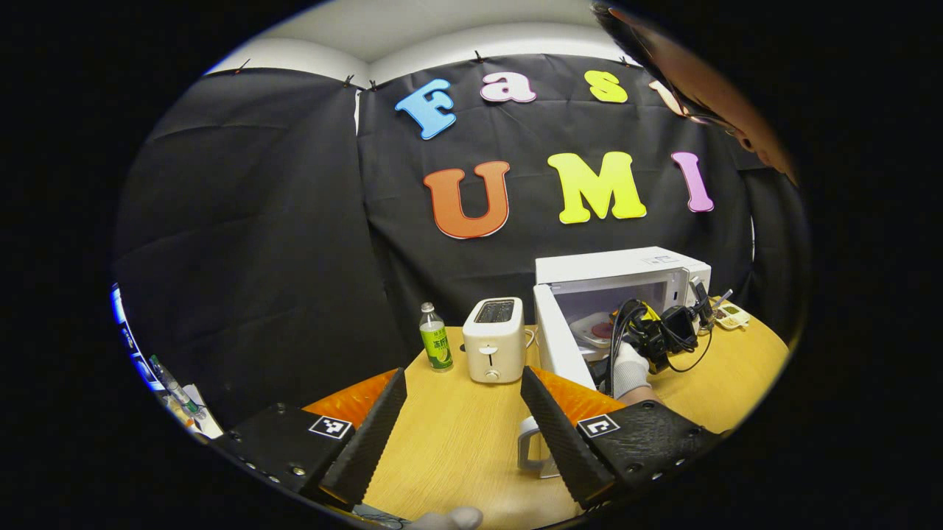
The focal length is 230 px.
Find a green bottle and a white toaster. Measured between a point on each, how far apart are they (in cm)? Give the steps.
Green bottle: pixel (436, 338), depth ~ 51.1 cm
White toaster: pixel (493, 338), depth ~ 43.2 cm
Gap in the image plane ~ 12.4 cm
Depth gap = 51.1 - 43.2 = 7.9 cm
Total distance = sqrt(gap in the image plane**2 + depth gap**2) = sqrt(12.4**2 + 7.9**2) = 14.7 cm
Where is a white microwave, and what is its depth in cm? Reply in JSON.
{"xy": [622, 265], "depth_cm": 45.5}
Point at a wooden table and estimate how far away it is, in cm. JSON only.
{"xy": [457, 441], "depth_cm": 30.7}
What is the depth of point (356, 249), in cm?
75.0
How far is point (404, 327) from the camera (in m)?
0.896
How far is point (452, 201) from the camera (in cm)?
78.6
